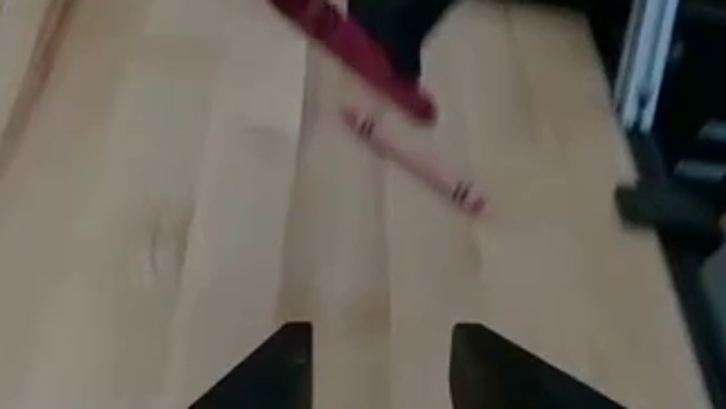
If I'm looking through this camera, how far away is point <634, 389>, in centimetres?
Maybe 32.7 centimetres.

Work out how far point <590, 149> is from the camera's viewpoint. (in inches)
That's 17.0 inches.

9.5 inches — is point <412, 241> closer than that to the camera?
No

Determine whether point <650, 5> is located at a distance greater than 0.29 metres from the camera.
Yes

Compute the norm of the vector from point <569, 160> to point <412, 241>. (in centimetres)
approx 12.3 centimetres

